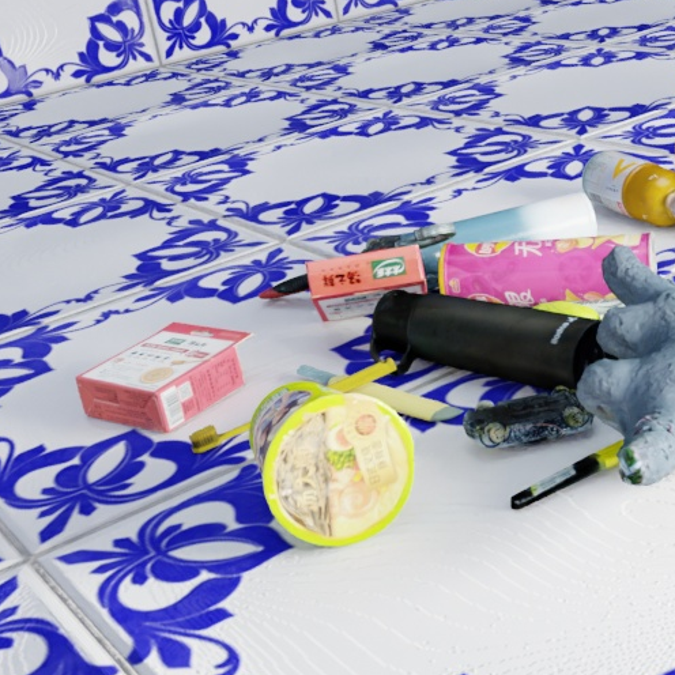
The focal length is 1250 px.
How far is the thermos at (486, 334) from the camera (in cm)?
111.1
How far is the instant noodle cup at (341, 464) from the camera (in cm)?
93.0
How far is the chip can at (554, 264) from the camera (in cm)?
123.9
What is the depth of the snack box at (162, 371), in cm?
116.5
